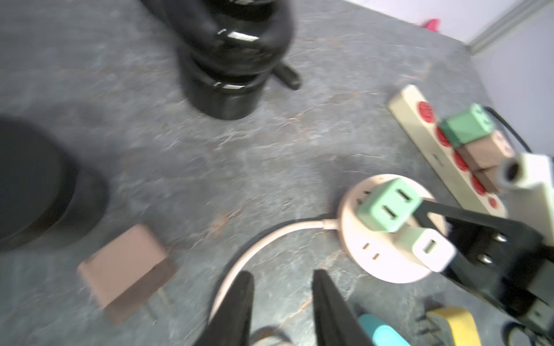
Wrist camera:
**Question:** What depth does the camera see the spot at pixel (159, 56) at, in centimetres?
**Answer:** The depth is 21.1 centimetres.

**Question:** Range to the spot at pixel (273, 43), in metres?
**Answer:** It's about 0.147 metres away.

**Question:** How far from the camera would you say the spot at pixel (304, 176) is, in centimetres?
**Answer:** The camera is 23.1 centimetres from the spot at pixel (304, 176).

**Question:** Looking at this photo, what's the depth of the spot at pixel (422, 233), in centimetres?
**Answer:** The spot at pixel (422, 233) sits about 16.2 centimetres away.

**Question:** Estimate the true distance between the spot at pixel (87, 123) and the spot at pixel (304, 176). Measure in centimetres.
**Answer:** I'd say 21.2 centimetres.

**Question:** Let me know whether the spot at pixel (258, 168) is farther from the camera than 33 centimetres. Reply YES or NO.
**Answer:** NO

